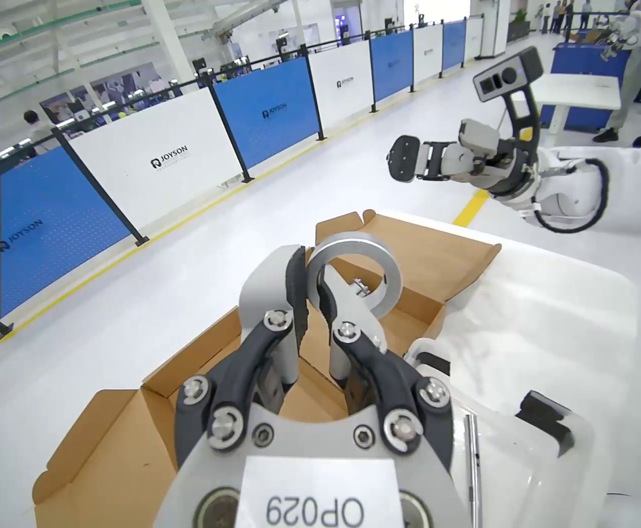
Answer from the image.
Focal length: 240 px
If I'm looking through this camera, how far away is the point at (192,154), in feet? Digits only. 8
I want to know how far the point at (126,239) is from the point at (51,275). I need it in feet. Digits only. 2
Find the real distance, not the image one, between the point at (226,130) and the point at (269,71). I need it in feet. Digits only. 3
Camera distance of the point at (226,130), in feet? Digits only. 9
